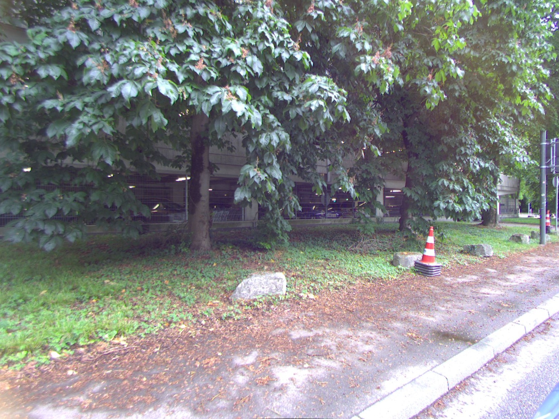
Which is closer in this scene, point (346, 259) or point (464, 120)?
point (346, 259)

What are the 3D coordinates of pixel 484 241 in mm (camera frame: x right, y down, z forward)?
(6807, 1039, 11240)

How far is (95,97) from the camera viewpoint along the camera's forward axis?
3.43m

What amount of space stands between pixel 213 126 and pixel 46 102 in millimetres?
1563

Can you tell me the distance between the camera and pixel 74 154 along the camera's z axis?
9.82 m

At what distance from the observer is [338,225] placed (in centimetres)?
1498

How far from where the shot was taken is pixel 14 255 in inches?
239

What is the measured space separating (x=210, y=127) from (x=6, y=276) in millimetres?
3785

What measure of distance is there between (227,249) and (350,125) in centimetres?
362

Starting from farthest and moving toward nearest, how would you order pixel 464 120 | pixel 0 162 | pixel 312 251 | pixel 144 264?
pixel 464 120 > pixel 312 251 > pixel 144 264 > pixel 0 162

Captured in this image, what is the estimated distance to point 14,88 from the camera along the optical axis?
3455mm

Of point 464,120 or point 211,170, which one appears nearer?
point 211,170

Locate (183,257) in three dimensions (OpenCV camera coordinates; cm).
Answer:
(-177, 86, 650)

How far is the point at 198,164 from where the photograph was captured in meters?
7.11

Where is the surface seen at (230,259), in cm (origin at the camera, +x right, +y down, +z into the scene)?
(-93, 92, 667)

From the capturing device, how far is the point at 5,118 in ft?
12.1

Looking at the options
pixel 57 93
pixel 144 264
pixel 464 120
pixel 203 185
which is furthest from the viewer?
pixel 464 120

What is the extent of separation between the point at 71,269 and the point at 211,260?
217 cm

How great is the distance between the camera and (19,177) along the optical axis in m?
4.50

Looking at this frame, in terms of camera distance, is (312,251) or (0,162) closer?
(0,162)

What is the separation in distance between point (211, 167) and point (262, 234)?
192 cm

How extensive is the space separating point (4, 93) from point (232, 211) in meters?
9.41

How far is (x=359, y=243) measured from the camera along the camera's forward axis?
904cm
